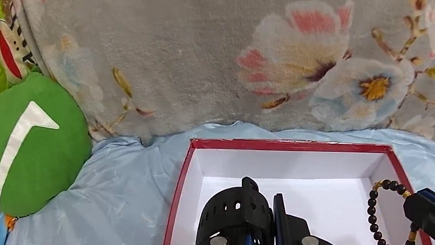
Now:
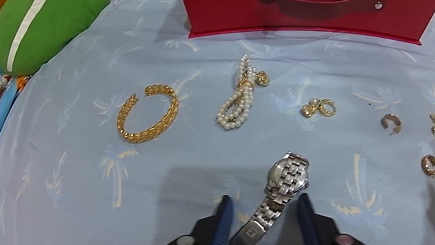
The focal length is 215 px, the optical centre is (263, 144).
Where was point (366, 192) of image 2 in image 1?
out of view
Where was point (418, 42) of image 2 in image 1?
out of view
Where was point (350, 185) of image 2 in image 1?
out of view
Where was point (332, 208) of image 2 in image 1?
out of view
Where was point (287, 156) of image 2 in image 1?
out of view
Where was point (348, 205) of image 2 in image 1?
out of view
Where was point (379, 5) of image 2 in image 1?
out of view
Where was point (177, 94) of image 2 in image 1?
out of view
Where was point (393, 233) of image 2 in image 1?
out of view
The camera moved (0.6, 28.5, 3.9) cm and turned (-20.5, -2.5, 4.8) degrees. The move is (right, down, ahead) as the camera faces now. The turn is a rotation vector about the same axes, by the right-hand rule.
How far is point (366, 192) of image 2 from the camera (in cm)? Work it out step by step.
Same point in image 1: out of view, so can't triangulate
Depth ~ 12.9 cm
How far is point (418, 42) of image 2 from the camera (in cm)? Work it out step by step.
Same point in image 1: out of view, so can't triangulate
Depth ~ 23.0 cm
